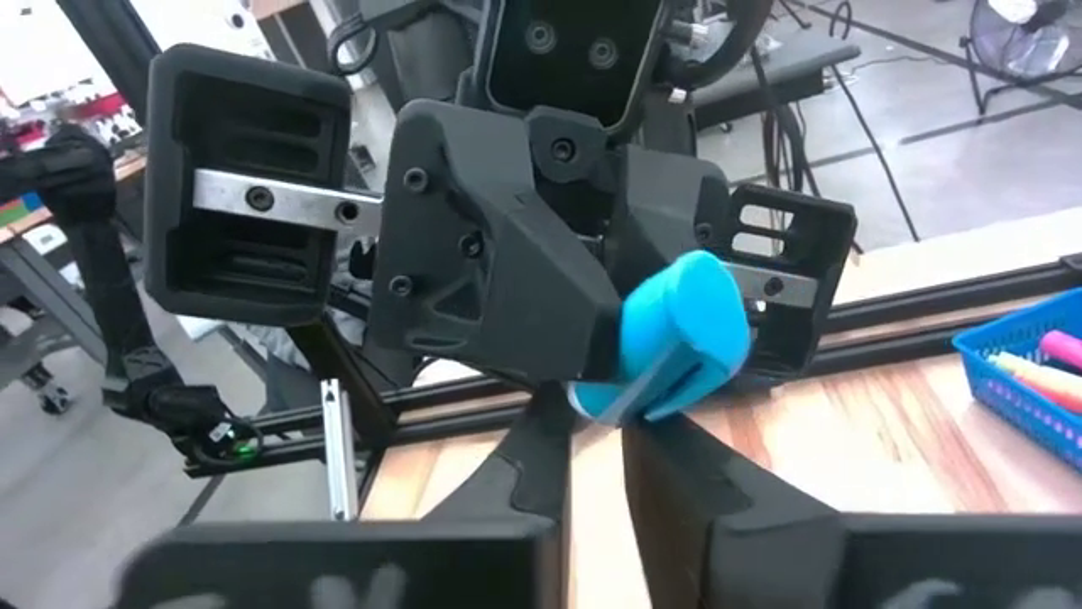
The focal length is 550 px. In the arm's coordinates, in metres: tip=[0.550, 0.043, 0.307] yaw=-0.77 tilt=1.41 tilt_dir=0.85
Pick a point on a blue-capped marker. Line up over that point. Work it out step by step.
Blue-capped marker: at (697, 323)
Spot straight below the gripper: (595, 400)
Offset right in the picture ≈ 0.016 m
Offset up in the picture ≈ -0.033 m, ignoring height (the point only appears above the landing spot because of the viewpoint)
Picture right, in the arm's axes = (cos(yaw), sin(yaw)) = (cos(-0.77), sin(-0.77)) = (0.718, -0.696)
Picture up, in the arm's axes = (-sin(yaw), cos(yaw)) = (0.696, 0.718)
Move = offset right * picture right + offset up * picture up = 0.016 * (0.718, -0.696) + (-0.033) * (0.696, 0.718) = (-0.011, -0.035) m
New position = tip + move = (0.550, 0.043) + (-0.011, -0.035) = (0.539, 0.008) m
Length of the move = sqrt((-0.011)^2 + (-0.035)^2) = 0.037 m
Lined up before moving (within 0.02 m)? 0.037 >= 0.02, so no
